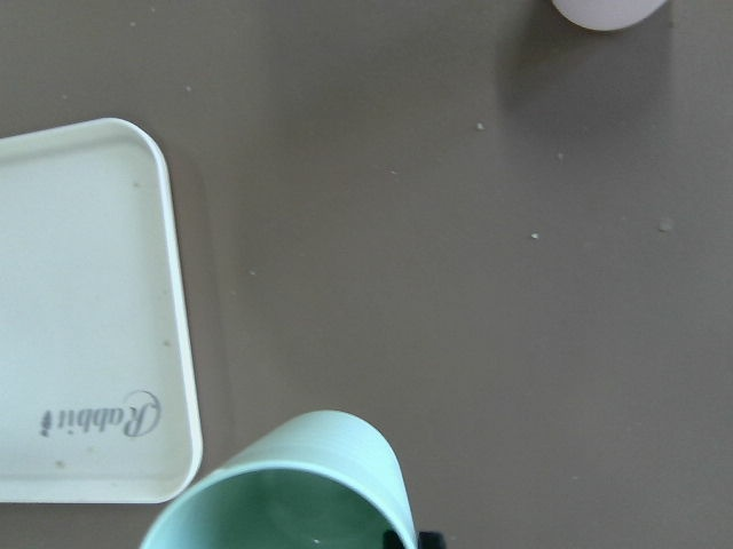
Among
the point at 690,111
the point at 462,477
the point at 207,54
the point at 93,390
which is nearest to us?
the point at 690,111

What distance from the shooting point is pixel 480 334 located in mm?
272

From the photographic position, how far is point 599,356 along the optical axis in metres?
0.260

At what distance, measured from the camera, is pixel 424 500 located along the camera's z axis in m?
0.283

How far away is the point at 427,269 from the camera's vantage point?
0.276m

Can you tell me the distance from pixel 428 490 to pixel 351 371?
7.5cm

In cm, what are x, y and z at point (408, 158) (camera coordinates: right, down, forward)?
(2.1, -6.0, 27.6)

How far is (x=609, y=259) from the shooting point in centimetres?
25.6

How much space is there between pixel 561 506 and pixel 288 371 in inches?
6.24

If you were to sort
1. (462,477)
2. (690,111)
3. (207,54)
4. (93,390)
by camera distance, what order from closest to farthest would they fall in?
(690,111)
(462,477)
(207,54)
(93,390)

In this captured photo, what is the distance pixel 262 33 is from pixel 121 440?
0.253m

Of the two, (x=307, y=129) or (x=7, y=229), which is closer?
(x=307, y=129)

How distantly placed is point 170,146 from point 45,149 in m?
0.083

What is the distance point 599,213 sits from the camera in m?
0.257

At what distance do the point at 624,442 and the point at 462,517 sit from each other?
9.1 centimetres

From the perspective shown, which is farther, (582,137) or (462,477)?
(462,477)

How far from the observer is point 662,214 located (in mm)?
250

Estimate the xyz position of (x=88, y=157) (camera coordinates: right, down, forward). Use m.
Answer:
(-0.167, -0.069, 0.317)

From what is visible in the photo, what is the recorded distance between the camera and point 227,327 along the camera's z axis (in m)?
0.303

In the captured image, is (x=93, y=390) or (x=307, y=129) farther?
(x=93, y=390)

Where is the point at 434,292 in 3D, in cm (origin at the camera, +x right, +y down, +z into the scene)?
(3.5, 1.0, 27.6)

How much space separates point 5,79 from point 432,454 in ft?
1.127

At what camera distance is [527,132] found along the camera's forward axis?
0.859ft
